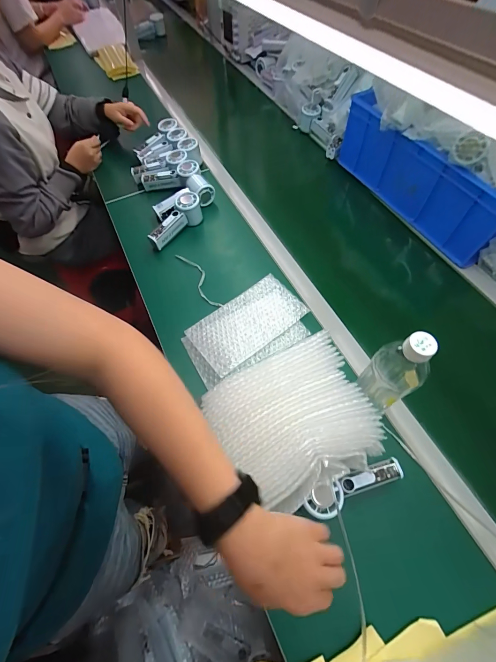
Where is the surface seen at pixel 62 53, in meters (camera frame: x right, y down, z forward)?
(-0.833, -1.246, 1.370)

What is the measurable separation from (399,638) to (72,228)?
1.224 m

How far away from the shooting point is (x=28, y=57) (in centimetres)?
139.6

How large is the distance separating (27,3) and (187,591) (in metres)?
2.240

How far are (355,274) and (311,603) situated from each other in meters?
1.016

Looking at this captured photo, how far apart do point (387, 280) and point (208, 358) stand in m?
0.676

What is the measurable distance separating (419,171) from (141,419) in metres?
0.726

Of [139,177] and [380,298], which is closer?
[139,177]

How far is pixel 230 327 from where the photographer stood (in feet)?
1.950

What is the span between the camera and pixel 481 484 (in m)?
0.745

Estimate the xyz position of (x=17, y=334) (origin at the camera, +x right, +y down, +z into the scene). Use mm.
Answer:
(-160, 2, 212)

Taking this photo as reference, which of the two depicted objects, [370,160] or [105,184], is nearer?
[370,160]

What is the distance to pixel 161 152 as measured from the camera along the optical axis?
0.850 metres

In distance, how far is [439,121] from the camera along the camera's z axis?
21.54 inches

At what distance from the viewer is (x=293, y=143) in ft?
3.500

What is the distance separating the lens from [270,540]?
25.0 cm

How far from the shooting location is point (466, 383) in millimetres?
767

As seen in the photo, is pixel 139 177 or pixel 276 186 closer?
pixel 139 177

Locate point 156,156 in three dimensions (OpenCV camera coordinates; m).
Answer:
(-0.257, -0.491, 0.856)

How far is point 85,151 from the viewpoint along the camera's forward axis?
0.855 metres

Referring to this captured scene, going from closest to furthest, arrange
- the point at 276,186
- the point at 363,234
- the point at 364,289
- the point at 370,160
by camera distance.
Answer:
the point at 370,160
the point at 363,234
the point at 364,289
the point at 276,186

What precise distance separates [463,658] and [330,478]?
0.232m

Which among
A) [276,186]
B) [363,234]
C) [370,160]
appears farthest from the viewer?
[276,186]
